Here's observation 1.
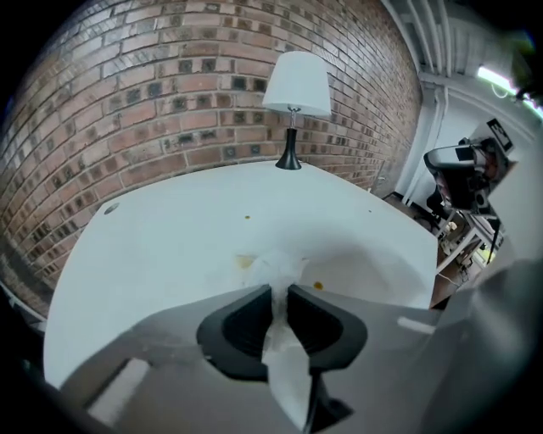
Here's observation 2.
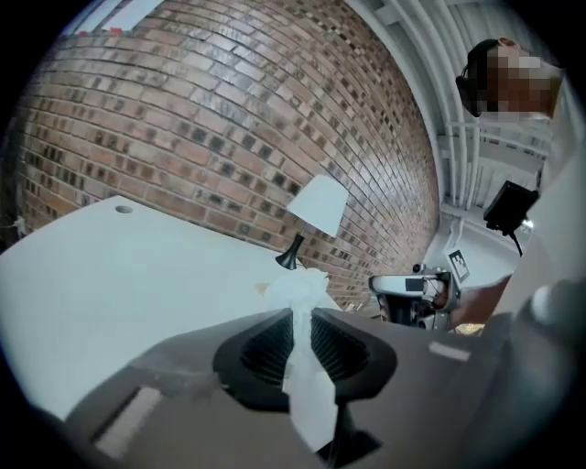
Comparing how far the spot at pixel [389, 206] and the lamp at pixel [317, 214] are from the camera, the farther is the spot at pixel [389, 206].
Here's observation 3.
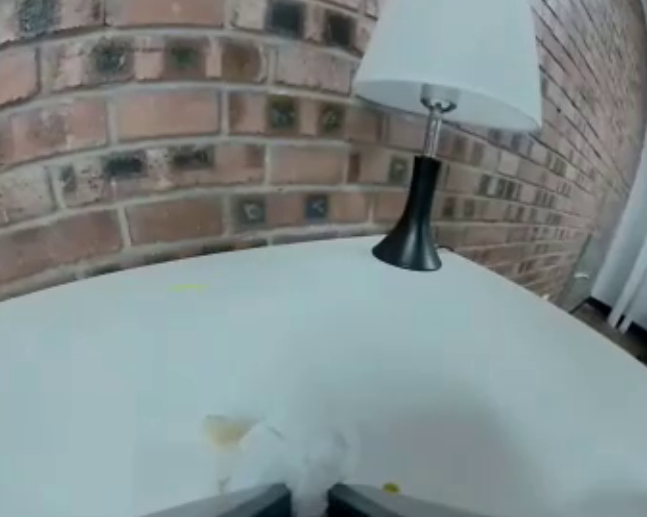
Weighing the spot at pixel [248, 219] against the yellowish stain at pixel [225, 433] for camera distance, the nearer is the yellowish stain at pixel [225, 433].
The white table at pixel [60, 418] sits 11 centimetres from the camera.
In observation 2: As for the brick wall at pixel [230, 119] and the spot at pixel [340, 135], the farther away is the spot at pixel [340, 135].
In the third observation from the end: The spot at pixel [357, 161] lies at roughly 86 centimetres from the camera.
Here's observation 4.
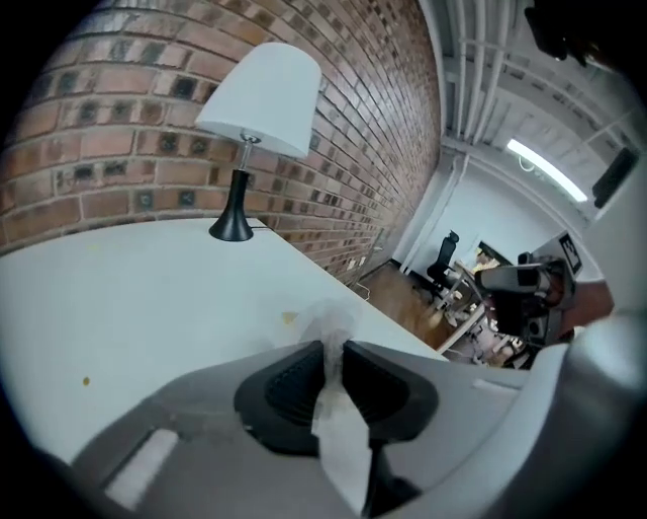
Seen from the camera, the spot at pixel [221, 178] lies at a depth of 31 centimetres.
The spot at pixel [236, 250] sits 26 centimetres from the camera.
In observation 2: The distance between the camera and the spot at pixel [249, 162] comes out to 45 centimetres.
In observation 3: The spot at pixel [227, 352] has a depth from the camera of 19 centimetres.
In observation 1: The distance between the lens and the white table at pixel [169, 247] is 15 centimetres.
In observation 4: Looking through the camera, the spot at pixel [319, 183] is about 57 centimetres away.
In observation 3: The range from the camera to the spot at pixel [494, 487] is 11 centimetres.
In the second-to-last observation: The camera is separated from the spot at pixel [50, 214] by 24 centimetres.
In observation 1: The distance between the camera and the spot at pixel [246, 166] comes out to 43 centimetres.
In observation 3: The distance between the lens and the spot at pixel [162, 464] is 10 centimetres.
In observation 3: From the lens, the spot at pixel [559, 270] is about 129 centimetres away.
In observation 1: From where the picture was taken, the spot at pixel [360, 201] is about 28 centimetres away.
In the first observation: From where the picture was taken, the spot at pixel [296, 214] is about 22 centimetres away.
